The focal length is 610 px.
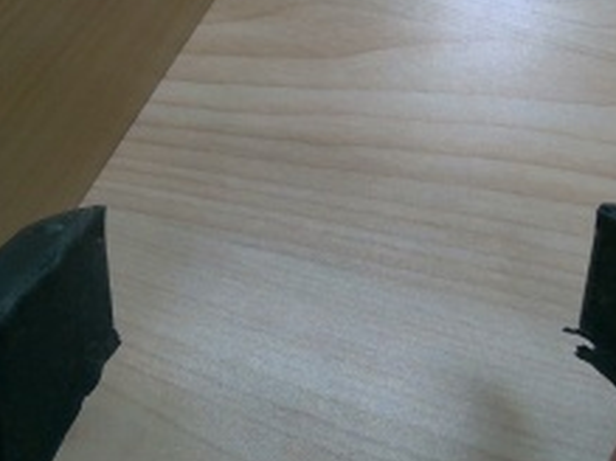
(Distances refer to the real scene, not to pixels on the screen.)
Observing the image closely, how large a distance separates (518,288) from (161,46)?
108mm

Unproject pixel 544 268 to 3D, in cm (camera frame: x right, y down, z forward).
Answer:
(5.2, 0.8, 13.5)

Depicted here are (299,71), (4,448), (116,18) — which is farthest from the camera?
(299,71)

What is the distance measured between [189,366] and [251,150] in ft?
0.184

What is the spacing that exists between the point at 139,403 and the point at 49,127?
60mm

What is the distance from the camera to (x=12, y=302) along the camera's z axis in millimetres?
65

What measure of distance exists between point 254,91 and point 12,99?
0.065 m

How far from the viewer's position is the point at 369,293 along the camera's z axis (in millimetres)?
132

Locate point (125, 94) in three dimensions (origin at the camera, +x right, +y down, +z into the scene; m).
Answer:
(-0.046, -0.034, 0.150)

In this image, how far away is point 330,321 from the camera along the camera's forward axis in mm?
129

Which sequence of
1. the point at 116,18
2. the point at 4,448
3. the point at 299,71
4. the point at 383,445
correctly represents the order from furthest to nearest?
the point at 299,71
the point at 116,18
the point at 383,445
the point at 4,448

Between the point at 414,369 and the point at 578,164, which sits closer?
the point at 414,369

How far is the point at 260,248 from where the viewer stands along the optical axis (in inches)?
5.43

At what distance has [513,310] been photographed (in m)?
0.130

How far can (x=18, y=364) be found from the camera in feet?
0.216

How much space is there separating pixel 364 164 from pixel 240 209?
0.106 feet

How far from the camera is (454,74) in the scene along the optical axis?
0.166 metres

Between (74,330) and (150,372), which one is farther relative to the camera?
(150,372)

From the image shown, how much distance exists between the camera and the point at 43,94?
0.400 ft

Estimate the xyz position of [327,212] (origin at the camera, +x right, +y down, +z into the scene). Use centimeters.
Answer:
(0.4, -0.4, 14.3)

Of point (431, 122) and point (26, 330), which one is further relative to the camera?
point (431, 122)

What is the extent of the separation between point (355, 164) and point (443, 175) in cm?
2.1

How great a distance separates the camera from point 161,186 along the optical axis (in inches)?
5.76
